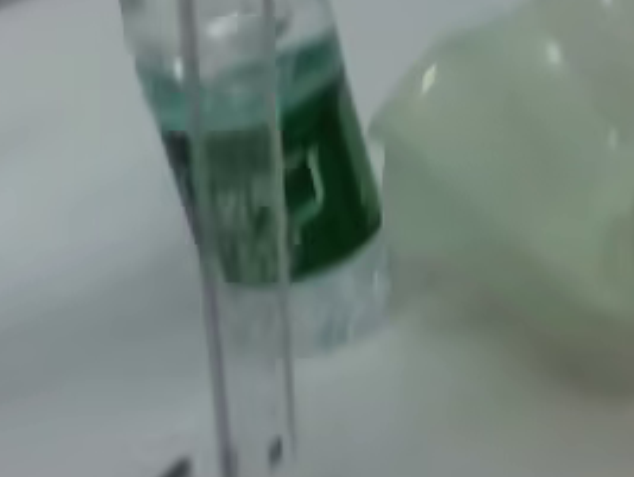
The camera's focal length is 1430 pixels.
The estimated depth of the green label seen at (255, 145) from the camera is 0.400 meters.
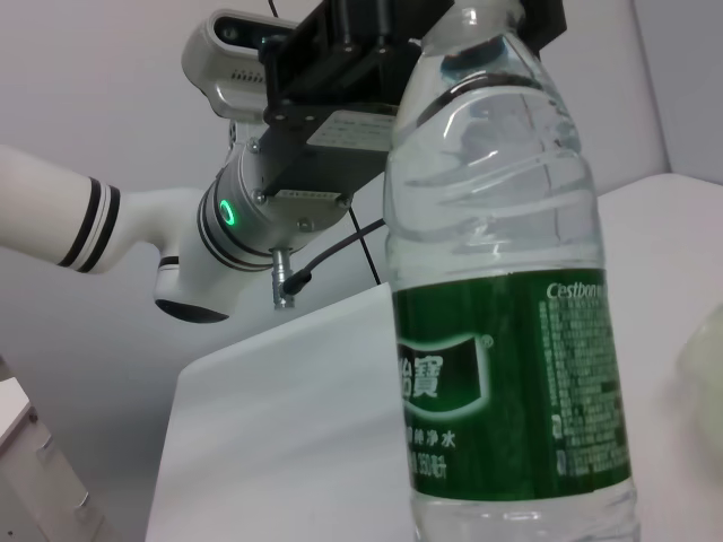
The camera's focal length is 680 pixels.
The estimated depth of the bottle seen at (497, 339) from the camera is 0.130 meters.
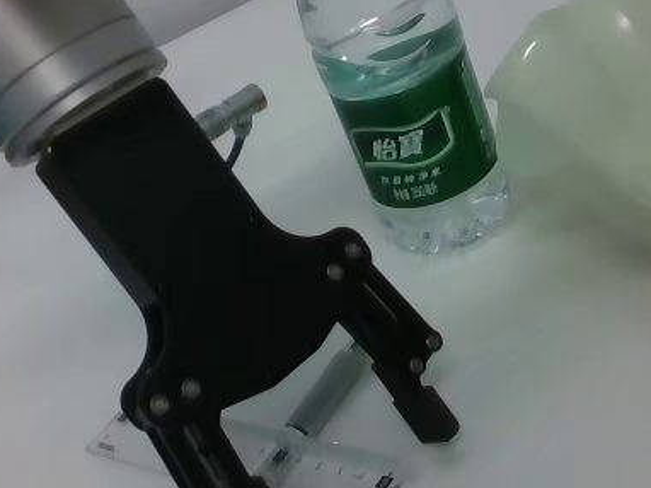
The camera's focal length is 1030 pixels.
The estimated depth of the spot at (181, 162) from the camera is 0.281 meters.
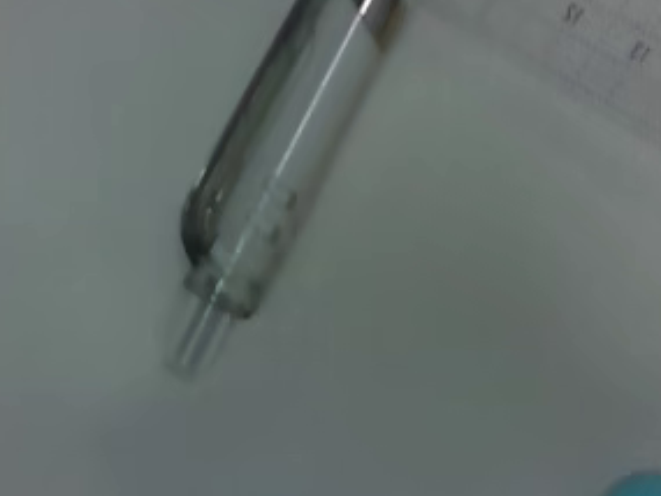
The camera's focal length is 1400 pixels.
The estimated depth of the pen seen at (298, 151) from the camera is 0.194 meters.
